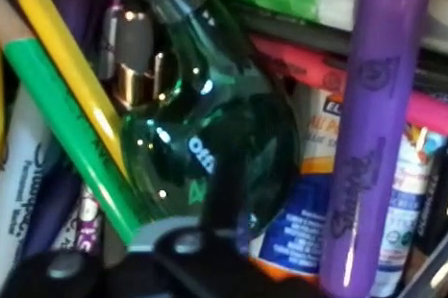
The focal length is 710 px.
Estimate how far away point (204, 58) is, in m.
0.179
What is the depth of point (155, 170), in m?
0.179
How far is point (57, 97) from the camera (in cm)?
17.7
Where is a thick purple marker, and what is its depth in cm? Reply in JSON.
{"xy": [374, 130], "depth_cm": 18.2}
